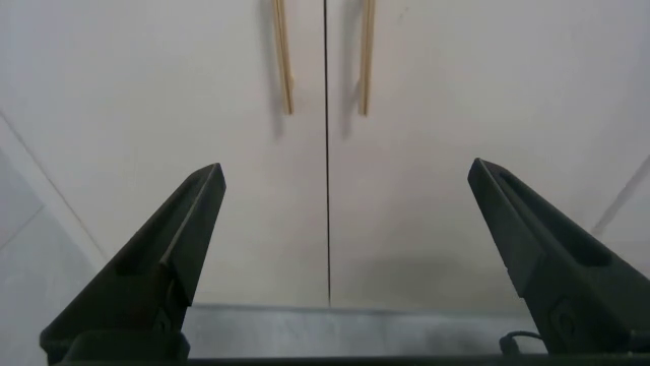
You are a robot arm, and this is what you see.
[request] Is the gap between the camera and pixel x=83, y=217 smaller than 80 cm? (Y/N)
[reply] Y
[request] Is the gap between the camera and pixel x=409, y=46 smaller than 20 cm? (Y/N)
[reply] N
[request] Is the gap between the camera and pixel x=15, y=219 smaller than 22 cm? (Y/N)
[reply] N
[request] Is the gap between the camera and pixel x=513, y=71 smaller than 20 cm? (Y/N)
[reply] N
[request] Is the gap between the camera and pixel x=603, y=199 smaller than 76 cm? (Y/N)
[reply] Y
[request] Is the gap between the camera and pixel x=78, y=178 smaller than 100 cm? (Y/N)
[reply] Y
